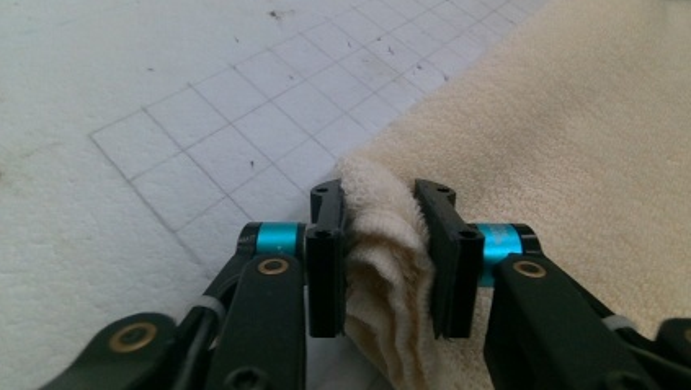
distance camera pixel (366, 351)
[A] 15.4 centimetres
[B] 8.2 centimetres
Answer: [B]
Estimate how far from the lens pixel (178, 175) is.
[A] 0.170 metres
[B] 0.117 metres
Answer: [B]
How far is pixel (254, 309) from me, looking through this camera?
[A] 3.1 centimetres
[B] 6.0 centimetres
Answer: [B]
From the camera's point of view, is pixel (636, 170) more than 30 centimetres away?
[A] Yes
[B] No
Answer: [B]
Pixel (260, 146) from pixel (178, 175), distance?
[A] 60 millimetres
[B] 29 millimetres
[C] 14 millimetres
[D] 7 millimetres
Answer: [B]
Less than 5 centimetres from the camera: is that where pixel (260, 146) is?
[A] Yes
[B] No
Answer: [B]
